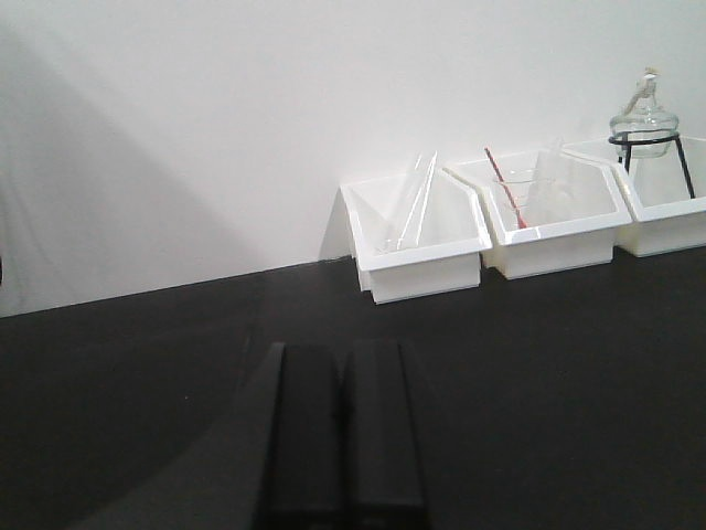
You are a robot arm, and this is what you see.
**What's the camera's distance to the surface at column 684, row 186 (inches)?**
29.6

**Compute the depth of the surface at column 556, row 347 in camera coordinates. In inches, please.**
19.6

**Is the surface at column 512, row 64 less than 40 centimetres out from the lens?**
No

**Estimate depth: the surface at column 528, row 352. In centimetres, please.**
49.6

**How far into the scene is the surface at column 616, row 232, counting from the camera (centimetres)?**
68.6

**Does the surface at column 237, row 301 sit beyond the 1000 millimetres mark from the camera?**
No

